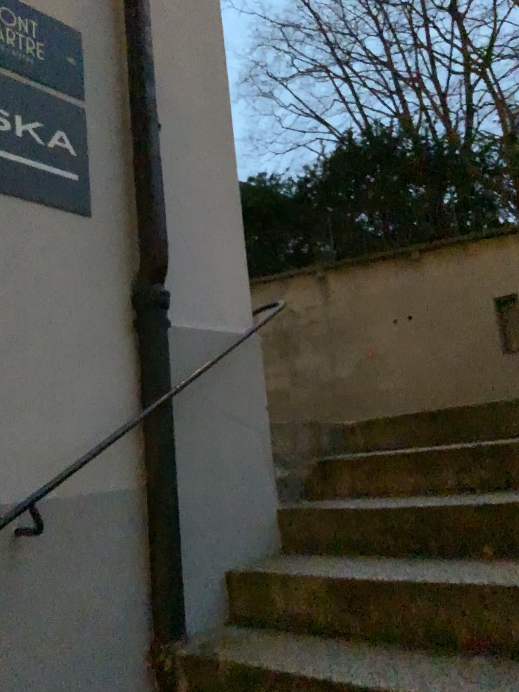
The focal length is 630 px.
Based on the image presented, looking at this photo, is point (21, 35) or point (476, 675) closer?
point (476, 675)

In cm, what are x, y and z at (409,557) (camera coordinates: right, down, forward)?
(49, 69, 207)

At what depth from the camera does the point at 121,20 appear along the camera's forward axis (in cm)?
242

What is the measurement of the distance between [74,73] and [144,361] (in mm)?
1042

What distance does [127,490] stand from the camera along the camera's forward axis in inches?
80.9

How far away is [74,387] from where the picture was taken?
1951mm

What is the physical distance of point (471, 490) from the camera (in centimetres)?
224

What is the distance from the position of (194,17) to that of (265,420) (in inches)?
71.1

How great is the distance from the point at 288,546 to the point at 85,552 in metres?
0.85

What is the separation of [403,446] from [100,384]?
136cm

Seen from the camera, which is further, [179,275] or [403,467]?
[403,467]

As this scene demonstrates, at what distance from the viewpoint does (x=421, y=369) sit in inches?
111

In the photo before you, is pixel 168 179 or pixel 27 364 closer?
pixel 27 364

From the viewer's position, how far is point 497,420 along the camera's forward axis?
8.25ft

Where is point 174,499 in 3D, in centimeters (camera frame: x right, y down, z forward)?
(-28, 51, 211)

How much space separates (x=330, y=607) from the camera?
6.38 feet

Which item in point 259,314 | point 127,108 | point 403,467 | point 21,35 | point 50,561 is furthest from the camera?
point 259,314

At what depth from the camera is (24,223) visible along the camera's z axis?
1.90 m

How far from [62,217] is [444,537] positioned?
160cm

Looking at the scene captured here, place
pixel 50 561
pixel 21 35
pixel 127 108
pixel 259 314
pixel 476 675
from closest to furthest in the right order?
pixel 476 675
pixel 50 561
pixel 21 35
pixel 127 108
pixel 259 314

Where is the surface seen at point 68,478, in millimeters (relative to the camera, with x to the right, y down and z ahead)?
(-566, 393, 1867)

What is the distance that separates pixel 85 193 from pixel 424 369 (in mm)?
1621

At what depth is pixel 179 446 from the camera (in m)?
2.22
